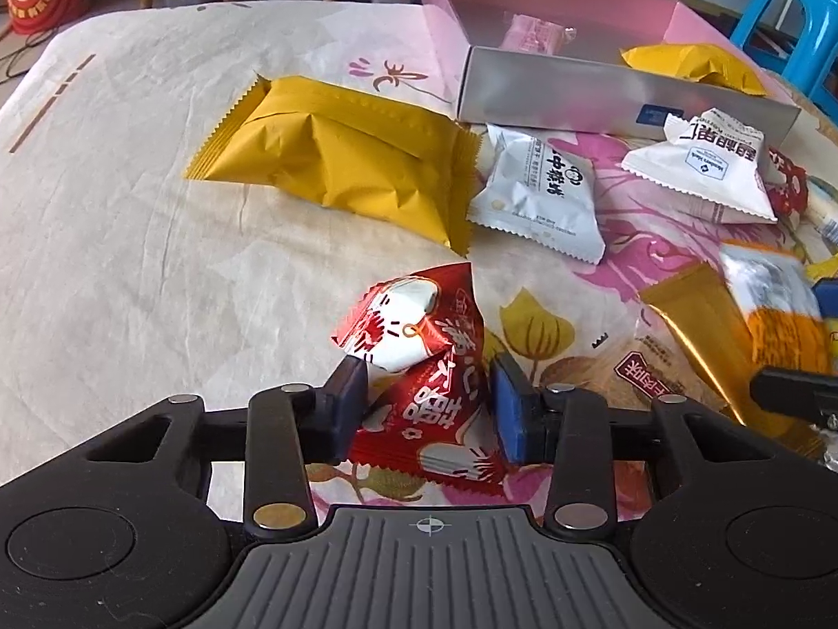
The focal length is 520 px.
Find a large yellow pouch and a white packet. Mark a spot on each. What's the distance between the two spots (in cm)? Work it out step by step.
Large yellow pouch: at (342, 148), depth: about 19.4 cm
White packet: at (537, 195), depth: about 22.0 cm
Gap across the image: about 8.2 cm
Depth gap = 22.0 - 19.4 = 2.6 cm
Straight-line distance = sqrt(gap across the image^2 + depth gap^2) = sqrt(8.2^2 + 2.6^2) = 8.6 cm
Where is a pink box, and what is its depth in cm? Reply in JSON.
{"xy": [583, 86], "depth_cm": 26.6}
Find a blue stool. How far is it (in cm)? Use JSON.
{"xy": [836, 21], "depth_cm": 79.1}
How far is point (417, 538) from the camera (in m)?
0.056
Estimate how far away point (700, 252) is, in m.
0.231
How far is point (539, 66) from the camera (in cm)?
25.5
